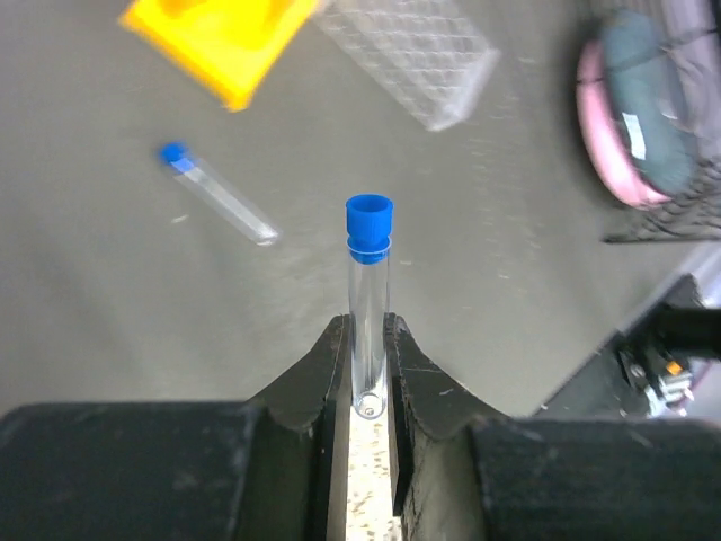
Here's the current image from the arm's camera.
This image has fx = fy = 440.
Depth reading at the point at x=704, y=317 (centimetres)? Leave out the unit.
Answer: 48.2
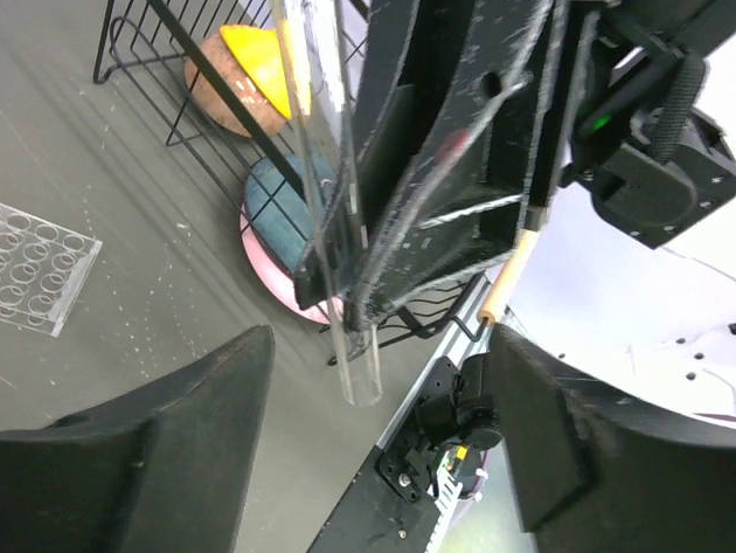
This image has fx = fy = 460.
Depth reading at the point at x=603, y=68 (centimetres)? Leave out the unit.
Answer: 21.4
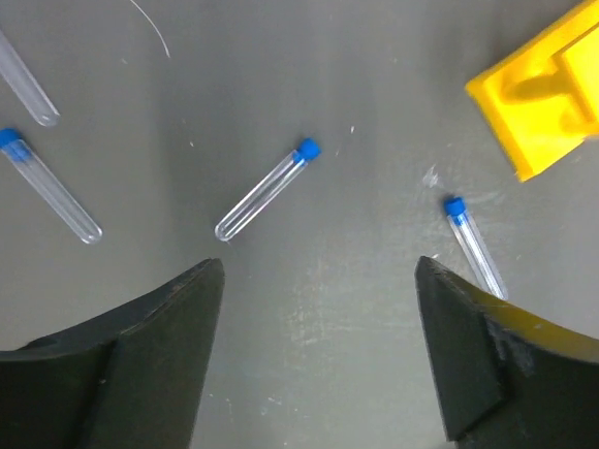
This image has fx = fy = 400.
Depth reading at the point at x=585, y=257 (centimetres)? Leave out the unit.
Answer: 28.8
